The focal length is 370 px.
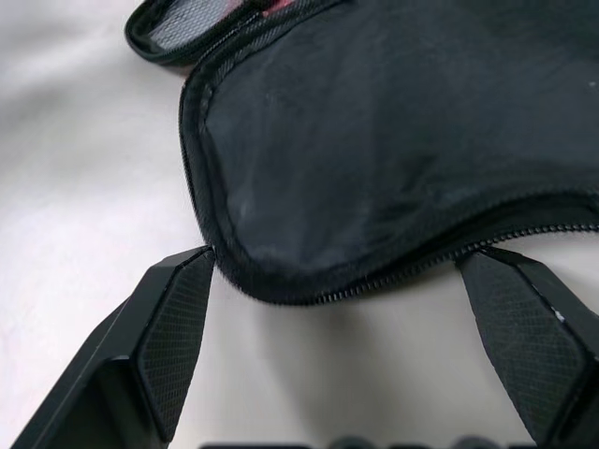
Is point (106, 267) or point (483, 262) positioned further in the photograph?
point (106, 267)

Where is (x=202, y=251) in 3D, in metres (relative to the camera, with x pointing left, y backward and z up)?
(0.024, -0.095, -0.007)

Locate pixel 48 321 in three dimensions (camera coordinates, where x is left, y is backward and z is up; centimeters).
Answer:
(8.4, -12.5, -3.3)

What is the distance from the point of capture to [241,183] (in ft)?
0.404

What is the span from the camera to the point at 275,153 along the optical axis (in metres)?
0.125

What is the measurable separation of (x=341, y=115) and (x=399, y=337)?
0.074 m

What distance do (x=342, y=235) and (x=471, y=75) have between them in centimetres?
6.9

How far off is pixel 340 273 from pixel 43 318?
10.5 cm

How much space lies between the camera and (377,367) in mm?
99

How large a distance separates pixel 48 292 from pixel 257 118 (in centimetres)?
9.8

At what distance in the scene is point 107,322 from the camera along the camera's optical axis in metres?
0.065

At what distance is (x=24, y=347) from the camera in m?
0.121

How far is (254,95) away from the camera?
5.54 inches

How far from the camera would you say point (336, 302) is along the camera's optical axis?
0.098 meters

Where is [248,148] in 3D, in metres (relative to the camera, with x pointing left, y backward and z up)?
(0.016, -0.129, 0.027)

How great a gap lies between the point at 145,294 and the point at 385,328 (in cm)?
6.5

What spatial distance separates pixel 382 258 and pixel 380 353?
28 millimetres

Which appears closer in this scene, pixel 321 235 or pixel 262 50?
pixel 321 235

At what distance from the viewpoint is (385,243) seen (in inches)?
3.69

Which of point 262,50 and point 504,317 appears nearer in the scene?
point 504,317

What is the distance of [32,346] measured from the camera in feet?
0.398
